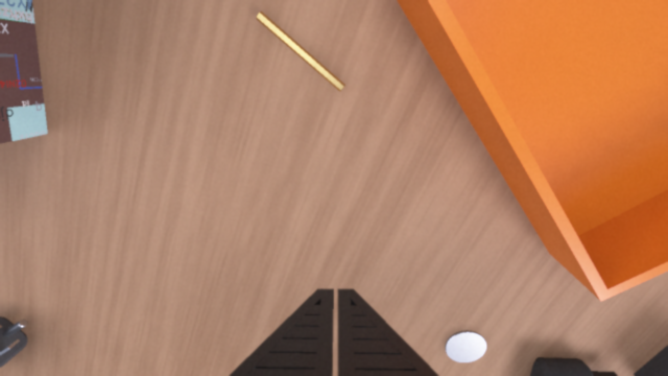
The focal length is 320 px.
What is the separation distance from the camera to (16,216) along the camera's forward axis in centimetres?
17.7

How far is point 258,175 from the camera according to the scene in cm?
16.1

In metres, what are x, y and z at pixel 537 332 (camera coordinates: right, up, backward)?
(0.121, -0.086, -0.188)

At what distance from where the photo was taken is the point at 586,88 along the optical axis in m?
0.136

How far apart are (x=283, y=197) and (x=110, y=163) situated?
3.57 inches

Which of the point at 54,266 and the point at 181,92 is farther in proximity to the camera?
the point at 54,266

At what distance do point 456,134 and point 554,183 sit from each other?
54mm

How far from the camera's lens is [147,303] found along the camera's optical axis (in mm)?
194

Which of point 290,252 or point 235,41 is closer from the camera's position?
point 235,41

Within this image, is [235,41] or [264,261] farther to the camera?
[264,261]

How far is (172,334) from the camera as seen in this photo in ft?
0.663

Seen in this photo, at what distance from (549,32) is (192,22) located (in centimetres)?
15.1

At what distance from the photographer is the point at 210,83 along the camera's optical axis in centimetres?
14.6

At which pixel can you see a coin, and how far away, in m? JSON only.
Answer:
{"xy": [466, 346], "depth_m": 0.191}

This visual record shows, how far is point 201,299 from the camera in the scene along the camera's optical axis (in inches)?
7.51

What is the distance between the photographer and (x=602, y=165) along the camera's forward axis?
5.82 inches

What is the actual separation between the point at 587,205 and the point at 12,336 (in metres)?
0.343

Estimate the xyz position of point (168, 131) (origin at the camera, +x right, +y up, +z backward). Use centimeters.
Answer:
(-8.1, 2.8, -15.5)
